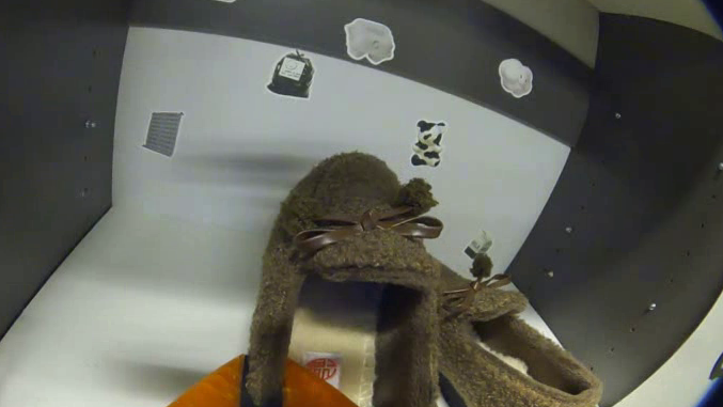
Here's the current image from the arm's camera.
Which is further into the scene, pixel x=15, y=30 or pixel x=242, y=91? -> It would be pixel x=242, y=91.
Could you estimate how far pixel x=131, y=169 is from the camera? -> It's 0.258 metres away.
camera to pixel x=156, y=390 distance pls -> 0.130 metres from the camera.
